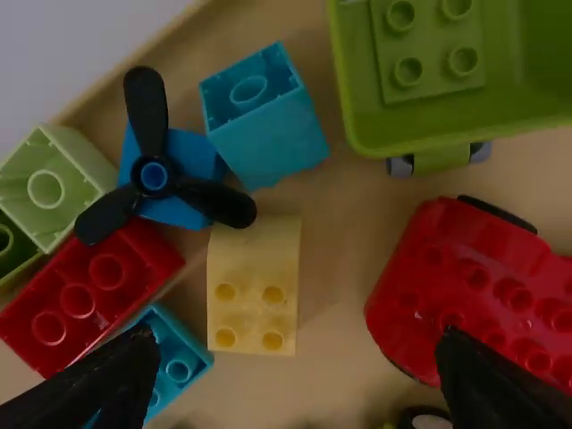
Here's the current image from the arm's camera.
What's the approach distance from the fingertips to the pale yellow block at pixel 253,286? 27 millimetres
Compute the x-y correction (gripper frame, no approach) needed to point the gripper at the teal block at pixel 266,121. Left 9 millimetres and up 53 millimetres
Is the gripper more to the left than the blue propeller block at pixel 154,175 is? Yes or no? No
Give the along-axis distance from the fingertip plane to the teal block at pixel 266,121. 37 millimetres
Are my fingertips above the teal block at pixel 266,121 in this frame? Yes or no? No
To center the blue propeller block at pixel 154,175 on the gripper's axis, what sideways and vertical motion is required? Left 45 millimetres and up 36 millimetres
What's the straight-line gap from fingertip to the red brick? 82 millimetres
